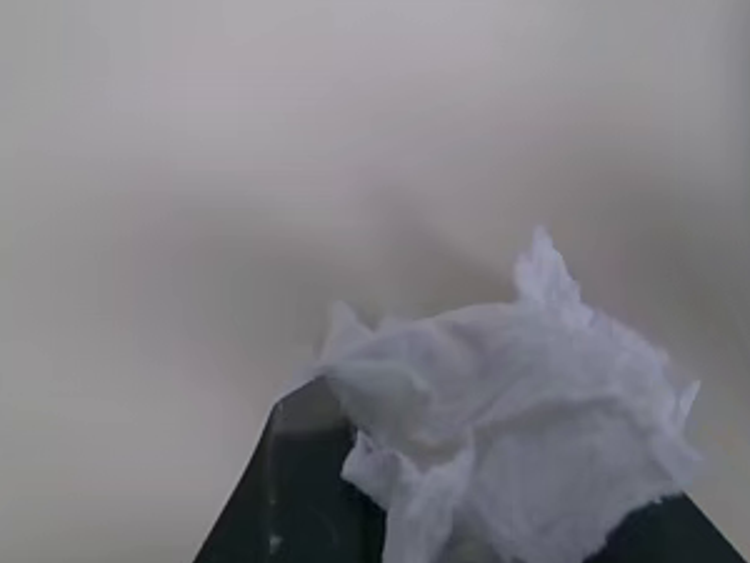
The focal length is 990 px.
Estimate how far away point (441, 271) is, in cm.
13.6
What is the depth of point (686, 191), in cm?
14.3
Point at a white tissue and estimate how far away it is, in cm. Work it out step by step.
Position in the image: (518, 426)
Edge pixels: (387, 532), (685, 479)
Size in the image = √((685 - 387)² + (532 - 479)²) = 303 px
Real size ≈ 2.1 cm
Distance from the camera = focal length × real size / size in the image = 990 × 2.1 / 303 = 6.9 cm
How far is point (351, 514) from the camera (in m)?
0.066
